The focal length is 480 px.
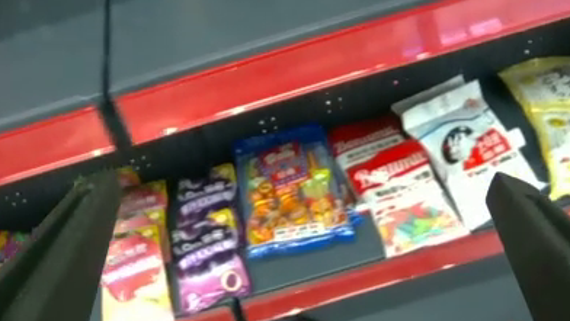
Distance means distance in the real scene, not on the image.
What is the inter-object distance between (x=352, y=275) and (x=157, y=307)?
29.8cm

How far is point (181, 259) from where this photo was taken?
74.2cm

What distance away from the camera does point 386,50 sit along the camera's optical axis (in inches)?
15.39

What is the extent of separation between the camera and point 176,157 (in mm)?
846

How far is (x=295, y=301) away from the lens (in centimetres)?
70.3

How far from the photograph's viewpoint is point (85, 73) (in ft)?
1.374

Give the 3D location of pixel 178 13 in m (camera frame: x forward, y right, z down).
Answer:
(0.448, -0.098, -0.132)

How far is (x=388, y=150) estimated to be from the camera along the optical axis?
78.2cm

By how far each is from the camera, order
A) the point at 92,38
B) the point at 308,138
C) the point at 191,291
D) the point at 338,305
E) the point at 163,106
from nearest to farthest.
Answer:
1. the point at 163,106
2. the point at 92,38
3. the point at 191,291
4. the point at 308,138
5. the point at 338,305

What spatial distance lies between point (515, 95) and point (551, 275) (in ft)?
2.715

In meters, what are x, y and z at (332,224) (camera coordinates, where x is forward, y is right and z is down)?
(0.717, 0.070, 0.098)

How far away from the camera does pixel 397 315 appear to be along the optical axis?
1.025 meters

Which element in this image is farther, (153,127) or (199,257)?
(199,257)

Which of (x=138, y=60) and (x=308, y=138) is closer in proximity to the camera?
(x=138, y=60)

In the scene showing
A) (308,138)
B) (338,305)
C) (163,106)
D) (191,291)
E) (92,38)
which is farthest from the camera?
(338,305)

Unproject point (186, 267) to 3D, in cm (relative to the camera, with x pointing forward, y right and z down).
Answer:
(72.9, -15.3, 16.9)

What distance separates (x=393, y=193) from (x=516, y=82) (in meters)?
0.327

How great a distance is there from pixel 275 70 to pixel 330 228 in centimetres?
37.7

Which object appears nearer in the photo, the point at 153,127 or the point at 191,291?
the point at 153,127

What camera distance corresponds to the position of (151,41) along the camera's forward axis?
427 mm

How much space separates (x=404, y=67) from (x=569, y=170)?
0.977 feet

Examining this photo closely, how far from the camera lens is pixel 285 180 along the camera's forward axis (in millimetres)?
778

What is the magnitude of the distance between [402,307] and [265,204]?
1.560 feet
